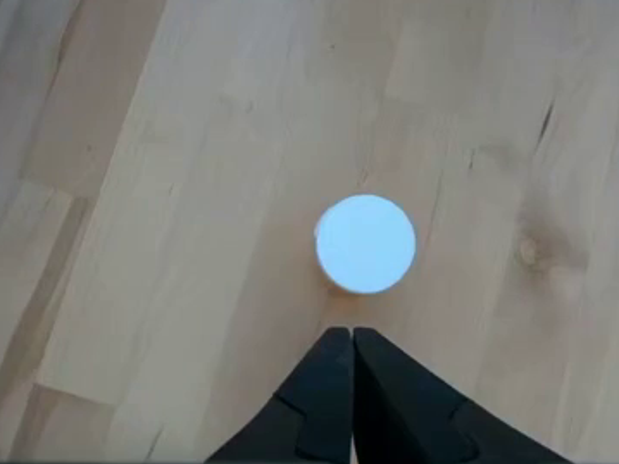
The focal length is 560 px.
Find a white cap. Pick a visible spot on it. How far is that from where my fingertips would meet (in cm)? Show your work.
Where the fingertips would meet: at (349, 361), depth ≈ 11.0 cm
White cap: at (364, 244), depth ≈ 25.2 cm
Forward = object depth - fingertip depth = 25.2 - 11.0 = 14.2 cm
Right of the fingertips ≈ 2.0 cm
Down from the fingertips ≈ -2.8 cm
Total distance = √(forward² + right² + down²) = √(14.2² + 2.0² + (-2.8)²) = 14.6 cm
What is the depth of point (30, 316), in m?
0.306
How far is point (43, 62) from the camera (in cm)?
32.4
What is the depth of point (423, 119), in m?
0.331
